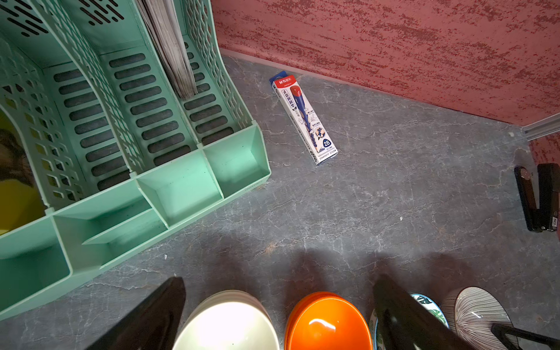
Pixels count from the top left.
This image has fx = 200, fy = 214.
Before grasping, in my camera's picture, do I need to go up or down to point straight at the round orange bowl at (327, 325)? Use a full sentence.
Going by the hand-eye camera, the hand must shift toward the round orange bowl at (327, 325) down.

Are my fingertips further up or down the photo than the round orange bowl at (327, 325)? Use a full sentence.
The fingertips are further up in the photo.

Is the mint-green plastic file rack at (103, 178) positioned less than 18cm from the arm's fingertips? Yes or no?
no

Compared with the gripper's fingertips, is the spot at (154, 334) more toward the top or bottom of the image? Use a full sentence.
The spot at (154, 334) is closer to the bottom edge than the gripper's fingertips.

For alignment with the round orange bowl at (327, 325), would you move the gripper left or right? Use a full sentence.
To center on the round orange bowl at (327, 325), the arm must translate right.

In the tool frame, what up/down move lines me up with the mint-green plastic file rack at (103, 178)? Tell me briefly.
It's 5.1cm down.

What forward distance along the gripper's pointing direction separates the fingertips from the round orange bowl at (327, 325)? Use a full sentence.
Along where the gripper points, the separation between its tips and the round orange bowl at (327, 325) is 9.6cm.

